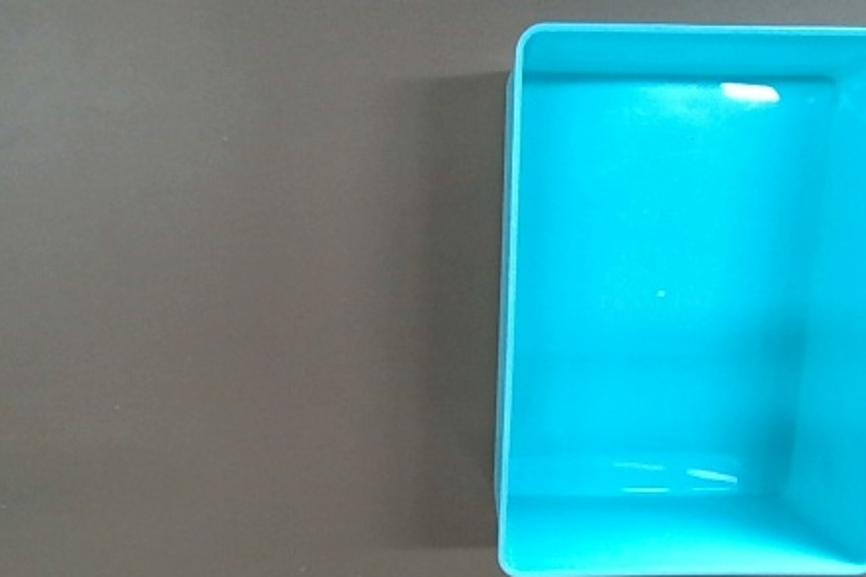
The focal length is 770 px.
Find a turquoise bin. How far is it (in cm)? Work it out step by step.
Pixel: (855, 307)
Edge pixels: (721, 574), (733, 27)
Size in pixels = √((733 - 721)² + (574 - 27)²) = 547 px
Real size ≈ 31.7 cm
Depth = focal length · real size / size in pixels = 770 · 31.7 / 547 = 44.6 cm
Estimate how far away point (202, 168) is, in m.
0.51
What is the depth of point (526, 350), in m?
0.54
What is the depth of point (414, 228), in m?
0.52
